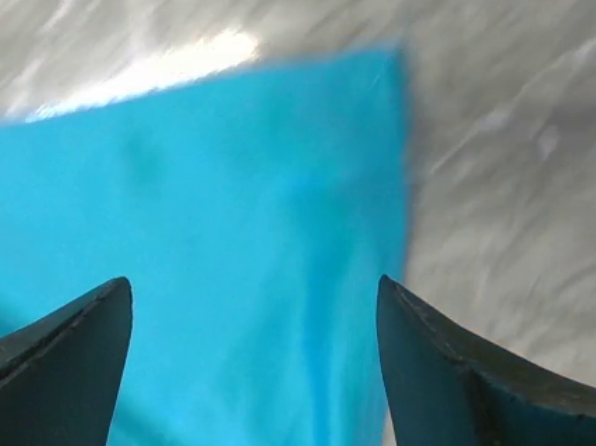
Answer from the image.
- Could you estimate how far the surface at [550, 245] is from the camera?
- 21.4cm
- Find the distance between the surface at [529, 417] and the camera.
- 6.2cm
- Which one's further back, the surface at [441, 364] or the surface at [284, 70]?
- the surface at [284, 70]
